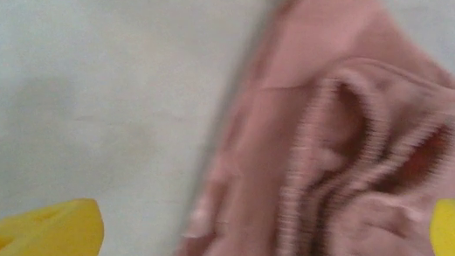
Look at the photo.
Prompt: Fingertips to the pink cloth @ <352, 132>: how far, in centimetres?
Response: 15.7 centimetres

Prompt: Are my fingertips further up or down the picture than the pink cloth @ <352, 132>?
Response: down

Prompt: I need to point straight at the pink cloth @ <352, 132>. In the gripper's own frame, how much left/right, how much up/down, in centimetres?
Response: right 6.1 centimetres / down 6.0 centimetres

